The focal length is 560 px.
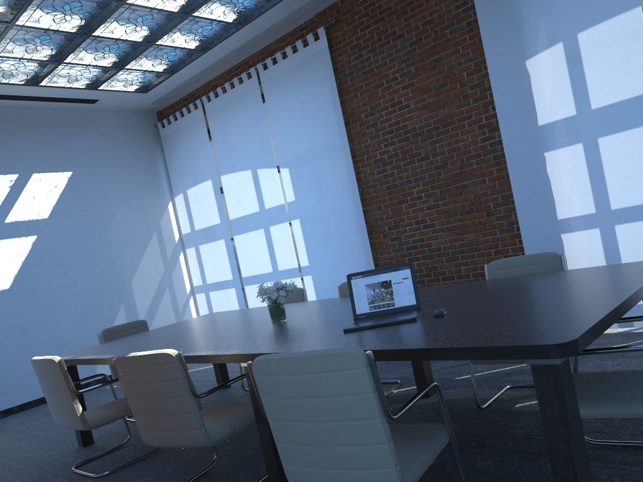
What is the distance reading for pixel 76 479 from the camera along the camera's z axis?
4032 mm

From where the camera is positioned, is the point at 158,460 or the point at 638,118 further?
the point at 638,118

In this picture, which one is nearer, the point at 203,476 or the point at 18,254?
the point at 203,476

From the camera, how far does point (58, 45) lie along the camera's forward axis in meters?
6.07

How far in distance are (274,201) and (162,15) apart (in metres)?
2.65

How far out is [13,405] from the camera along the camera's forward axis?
7.10 meters

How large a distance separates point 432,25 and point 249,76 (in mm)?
2880

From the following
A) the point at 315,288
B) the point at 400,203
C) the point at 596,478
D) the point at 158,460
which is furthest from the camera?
the point at 315,288

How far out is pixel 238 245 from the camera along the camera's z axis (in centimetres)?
820

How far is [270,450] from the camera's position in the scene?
3064 mm

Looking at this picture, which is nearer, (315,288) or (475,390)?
(475,390)

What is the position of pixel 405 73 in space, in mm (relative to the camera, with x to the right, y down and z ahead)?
(898, -2037, 5961)

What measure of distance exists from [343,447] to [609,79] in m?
4.10

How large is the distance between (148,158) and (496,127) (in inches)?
226

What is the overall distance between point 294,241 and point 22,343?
3878 mm

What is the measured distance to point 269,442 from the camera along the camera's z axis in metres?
3.06

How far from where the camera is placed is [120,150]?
28.3 feet

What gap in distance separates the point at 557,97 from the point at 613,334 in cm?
213

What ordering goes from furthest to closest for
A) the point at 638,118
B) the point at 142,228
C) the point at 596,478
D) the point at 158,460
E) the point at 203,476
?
the point at 142,228
the point at 638,118
the point at 158,460
the point at 203,476
the point at 596,478

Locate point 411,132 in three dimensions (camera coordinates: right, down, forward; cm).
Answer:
(98, -141, 603)

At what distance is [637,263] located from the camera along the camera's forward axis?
319 centimetres

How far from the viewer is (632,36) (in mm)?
4453

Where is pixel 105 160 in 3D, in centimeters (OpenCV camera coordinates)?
(-328, -155, 843)
